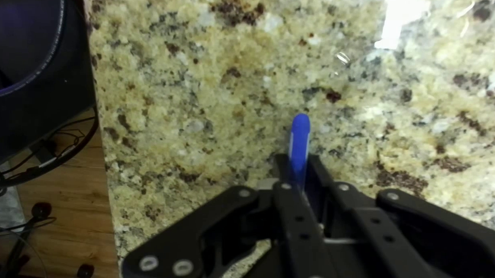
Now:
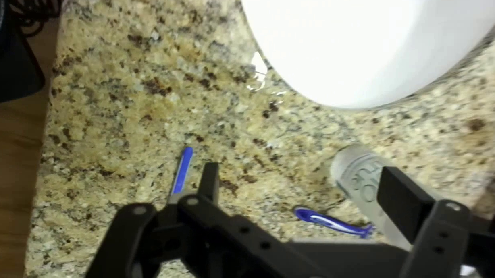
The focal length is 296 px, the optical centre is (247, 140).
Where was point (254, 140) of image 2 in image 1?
[451, 79]
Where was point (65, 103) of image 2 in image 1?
[110, 75]
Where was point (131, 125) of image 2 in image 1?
[209, 93]
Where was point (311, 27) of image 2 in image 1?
out of view
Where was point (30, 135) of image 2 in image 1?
hidden
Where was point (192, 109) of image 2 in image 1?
[309, 39]
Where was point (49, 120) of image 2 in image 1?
[99, 106]
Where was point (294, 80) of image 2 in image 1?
out of view
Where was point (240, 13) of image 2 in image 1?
out of view
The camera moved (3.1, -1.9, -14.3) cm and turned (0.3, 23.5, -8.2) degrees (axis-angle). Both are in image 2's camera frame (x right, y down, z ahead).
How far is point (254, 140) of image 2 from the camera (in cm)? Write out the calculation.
In image 1: (451, 79)
Lens distortion: small
With the camera's turn undone = (451, 79) rotated by (-0.3, -23.5, 8.2) degrees = (310, 107)
Shift in x = 310 - 254 = 56 px
Pixels from centre = 310 - 247 = 63 px
Depth = (focal length × move right - pixels from centre × move ahead) / shift = (296 × 3.1 - 63 × (-14.3)) / 56 = (917.6 - (-900.9)) / 56 = 1818.5 / 56 = 32.5 cm
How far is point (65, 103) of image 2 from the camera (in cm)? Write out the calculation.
In image 1: (110, 75)
Lens distortion: small
With the camera's turn undone = (110, 75) rotated by (-0.3, -23.5, 8.2) degrees = (-68, 18)
Shift in x = -68 - 65 = -133 px
Pixels from centre = -68 - 247 = -315 px
Depth = (focal length × move right - pixels from centre × move ahead) / shift = (296 × 3.1 - (-315) × (-14.3)) / (-133) = (917.6 - 4504.5) / (-133) = -3586.9 / (-133) = 27.0 cm
